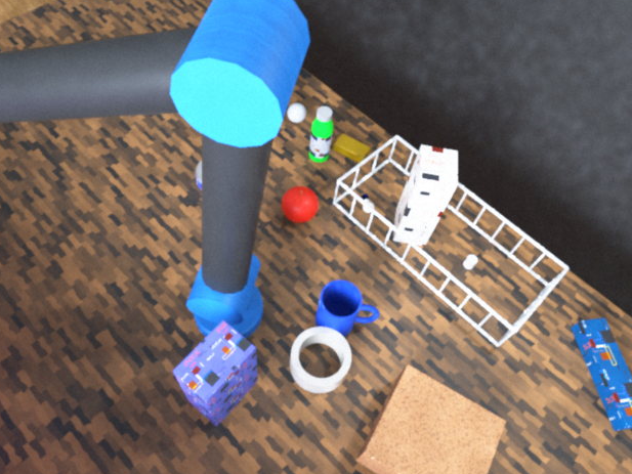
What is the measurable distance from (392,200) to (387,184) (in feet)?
0.134

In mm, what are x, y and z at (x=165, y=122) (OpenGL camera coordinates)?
(-334, 254, -1133)

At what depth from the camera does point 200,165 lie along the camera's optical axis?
1.036 meters

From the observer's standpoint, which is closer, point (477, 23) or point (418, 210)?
point (418, 210)

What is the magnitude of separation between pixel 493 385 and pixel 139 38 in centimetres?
77.3

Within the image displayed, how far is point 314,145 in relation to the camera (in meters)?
1.071

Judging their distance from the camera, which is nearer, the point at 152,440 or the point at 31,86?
the point at 31,86

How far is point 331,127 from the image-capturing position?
103.5cm

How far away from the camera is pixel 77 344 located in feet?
2.832

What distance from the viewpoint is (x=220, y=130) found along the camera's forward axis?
1.413 feet

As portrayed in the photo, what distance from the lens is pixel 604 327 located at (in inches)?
36.31

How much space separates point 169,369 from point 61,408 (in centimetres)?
17.1

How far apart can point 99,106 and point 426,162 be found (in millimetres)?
553

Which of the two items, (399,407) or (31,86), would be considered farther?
(399,407)

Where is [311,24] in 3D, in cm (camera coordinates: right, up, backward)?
(-1.3, 69.5, -166.4)

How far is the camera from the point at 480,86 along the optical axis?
133.2 cm

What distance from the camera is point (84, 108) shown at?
480 millimetres

